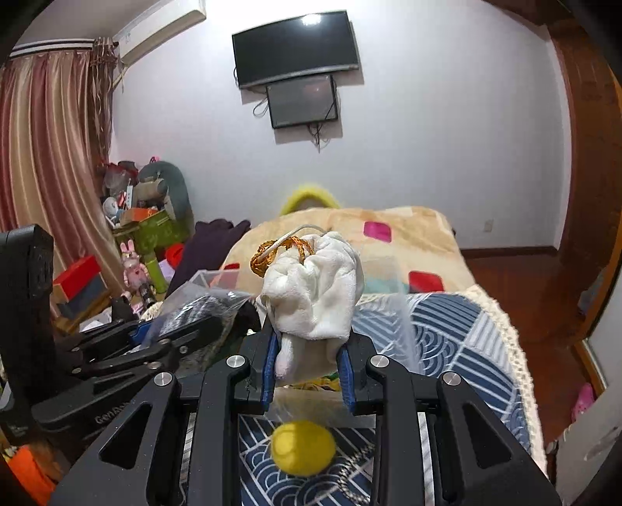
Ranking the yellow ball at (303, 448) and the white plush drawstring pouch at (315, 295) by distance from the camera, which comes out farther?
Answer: The yellow ball.
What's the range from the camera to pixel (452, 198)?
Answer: About 132.1 cm.
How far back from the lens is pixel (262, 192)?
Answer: About 153.8 cm.
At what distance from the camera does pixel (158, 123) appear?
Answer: About 137.0 cm.
